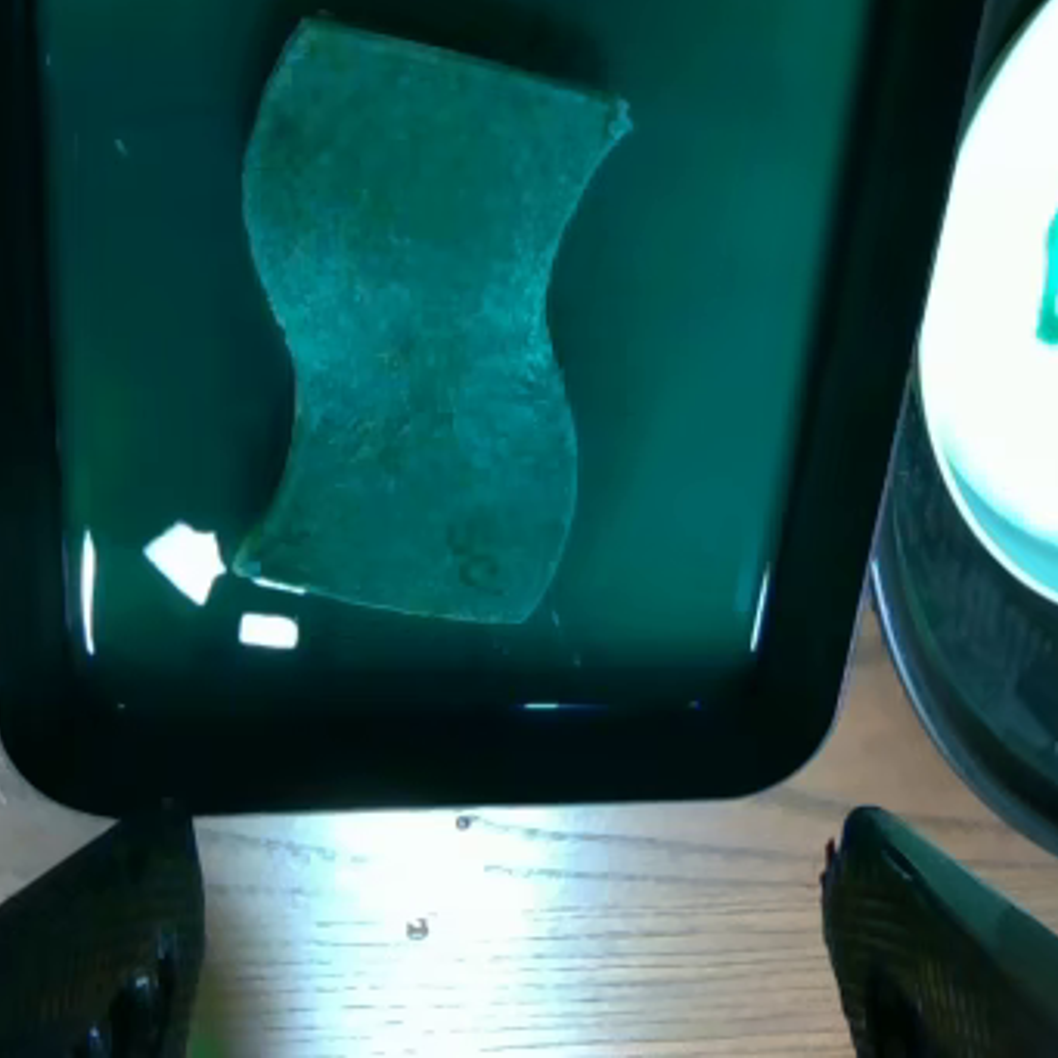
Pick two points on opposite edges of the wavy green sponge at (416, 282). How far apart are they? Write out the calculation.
Physical size ≈ 11.2 cm
Edge pixels: (370, 606), (449, 50)
Size in the image = √((449 - 370)² + (606 - 50)²) = 562 px
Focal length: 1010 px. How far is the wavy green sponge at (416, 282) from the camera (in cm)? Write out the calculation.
Distance from the camera = focal length · physical size / size in the image = 1010 · 11.2 / 562 = 20.1 cm
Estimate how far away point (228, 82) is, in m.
0.204
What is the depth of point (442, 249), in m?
0.197
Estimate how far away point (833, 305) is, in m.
0.238
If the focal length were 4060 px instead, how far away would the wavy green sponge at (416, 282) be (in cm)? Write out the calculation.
Distance from the camera = focal length · physical size / size in the image = 4060 · 11.2 / 562 = 80.9 cm
